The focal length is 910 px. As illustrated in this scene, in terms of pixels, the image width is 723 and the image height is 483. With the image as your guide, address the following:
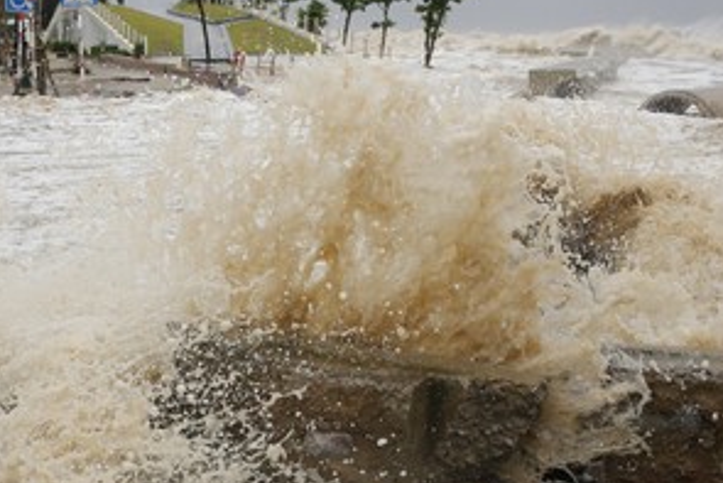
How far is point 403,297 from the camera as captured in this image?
4657mm

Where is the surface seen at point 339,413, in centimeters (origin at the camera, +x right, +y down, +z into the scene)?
(-10, 77, 404)

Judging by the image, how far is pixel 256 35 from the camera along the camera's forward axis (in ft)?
153

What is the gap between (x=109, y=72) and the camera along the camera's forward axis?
32740 mm

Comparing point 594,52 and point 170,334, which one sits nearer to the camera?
point 170,334

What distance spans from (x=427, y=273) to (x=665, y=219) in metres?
4.85

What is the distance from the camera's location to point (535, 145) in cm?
993

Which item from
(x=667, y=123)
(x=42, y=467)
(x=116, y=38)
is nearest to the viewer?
(x=42, y=467)

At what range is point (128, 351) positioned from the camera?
4.44 m

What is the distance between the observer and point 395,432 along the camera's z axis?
13.2 ft

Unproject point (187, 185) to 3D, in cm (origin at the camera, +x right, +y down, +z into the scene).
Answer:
(-103, -33, 535)

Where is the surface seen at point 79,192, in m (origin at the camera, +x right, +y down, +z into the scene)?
(-3.25, -0.56, 10.31)

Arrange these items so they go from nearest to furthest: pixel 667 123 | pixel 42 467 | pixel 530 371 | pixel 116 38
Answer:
1. pixel 42 467
2. pixel 530 371
3. pixel 667 123
4. pixel 116 38

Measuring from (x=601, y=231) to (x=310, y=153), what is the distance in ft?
16.3

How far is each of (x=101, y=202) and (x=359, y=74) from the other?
16.9 ft

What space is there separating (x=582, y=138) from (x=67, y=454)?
841 centimetres

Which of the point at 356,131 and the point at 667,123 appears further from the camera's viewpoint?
the point at 667,123

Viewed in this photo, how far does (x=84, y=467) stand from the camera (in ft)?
12.3

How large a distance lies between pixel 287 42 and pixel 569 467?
145 feet

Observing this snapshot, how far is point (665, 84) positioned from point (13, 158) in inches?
1112

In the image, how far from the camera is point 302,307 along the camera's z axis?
472cm

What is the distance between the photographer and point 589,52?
5405cm

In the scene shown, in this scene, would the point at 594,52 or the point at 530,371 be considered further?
the point at 594,52
